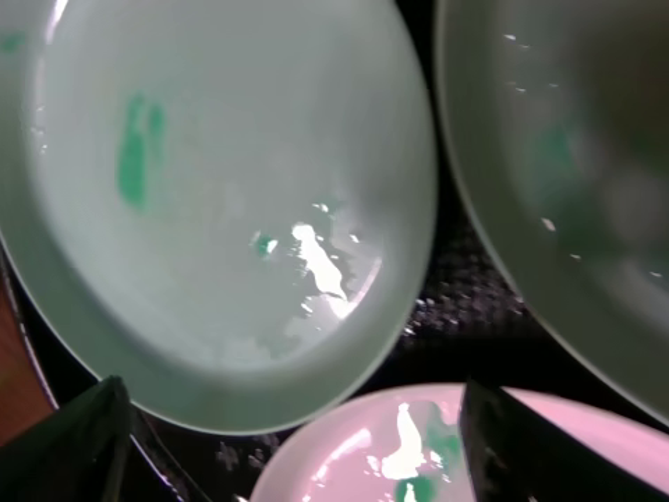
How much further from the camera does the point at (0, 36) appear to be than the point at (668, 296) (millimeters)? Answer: About 43 millimeters further away.
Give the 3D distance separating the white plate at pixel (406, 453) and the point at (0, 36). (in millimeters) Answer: I get 210 millimeters.
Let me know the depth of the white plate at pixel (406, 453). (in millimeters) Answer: I'd say 155 millimeters.
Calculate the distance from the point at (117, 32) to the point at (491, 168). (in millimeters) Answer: About 133 millimeters.
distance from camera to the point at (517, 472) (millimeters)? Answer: Roughly 81 millimeters from the viewpoint.
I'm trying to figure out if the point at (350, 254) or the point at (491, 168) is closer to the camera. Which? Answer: The point at (491, 168) sits closer.
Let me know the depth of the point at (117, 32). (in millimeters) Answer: Looks like 152 millimeters.
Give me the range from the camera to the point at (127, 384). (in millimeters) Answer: It's about 185 millimeters away.
